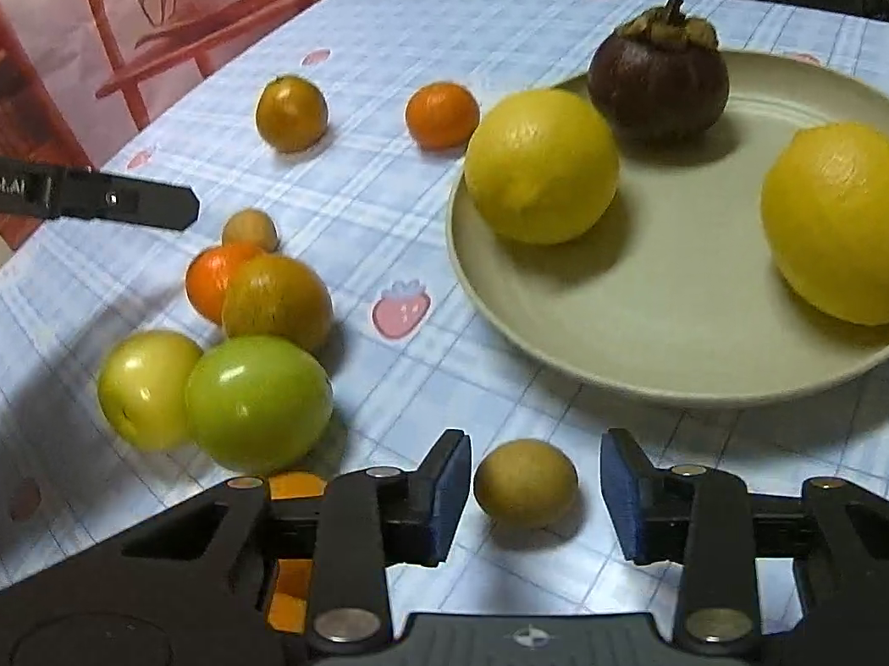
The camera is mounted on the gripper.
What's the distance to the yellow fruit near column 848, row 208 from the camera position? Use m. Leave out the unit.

0.159

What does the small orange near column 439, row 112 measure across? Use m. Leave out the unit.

0.037

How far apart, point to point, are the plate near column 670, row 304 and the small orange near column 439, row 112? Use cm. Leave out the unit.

15.3

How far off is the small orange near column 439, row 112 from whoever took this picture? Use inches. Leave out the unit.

11.6

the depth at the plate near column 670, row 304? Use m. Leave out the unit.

0.213

